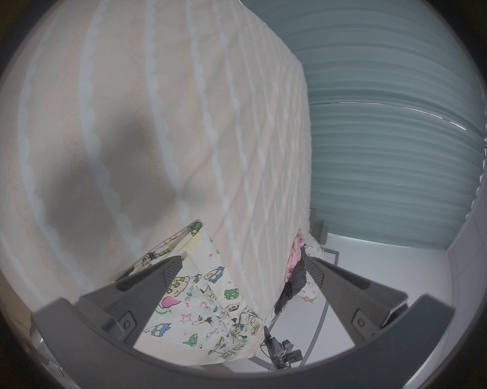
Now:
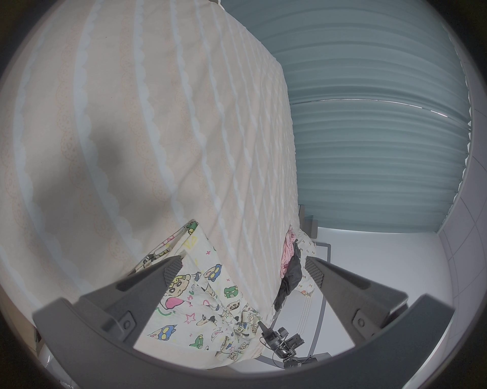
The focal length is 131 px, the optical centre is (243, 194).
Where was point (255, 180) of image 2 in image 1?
[267, 182]
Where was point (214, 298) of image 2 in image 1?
[213, 300]
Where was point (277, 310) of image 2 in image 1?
[277, 313]
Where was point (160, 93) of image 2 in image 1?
[170, 85]
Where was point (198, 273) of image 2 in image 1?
[199, 275]
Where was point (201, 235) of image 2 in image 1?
[204, 237]
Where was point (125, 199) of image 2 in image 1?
[127, 195]
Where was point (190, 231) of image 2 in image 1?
[194, 232]
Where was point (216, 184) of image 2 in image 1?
[225, 184]
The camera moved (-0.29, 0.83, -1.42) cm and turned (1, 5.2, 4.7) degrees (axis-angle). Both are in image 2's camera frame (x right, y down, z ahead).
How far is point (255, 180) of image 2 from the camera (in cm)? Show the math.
In image 1: (267, 182)
Lens distortion: small
With the camera's turn undone = (267, 182) rotated by (-1, -5.2, -4.7) degrees = (254, 183)
Parallax in y = 183 - 180 = 3 px, too small to triangulate
Depth ≈ 39.4 cm
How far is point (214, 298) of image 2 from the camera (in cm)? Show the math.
In image 1: (213, 300)
Lens distortion: too large to triangulate
Depth ≈ 21.4 cm
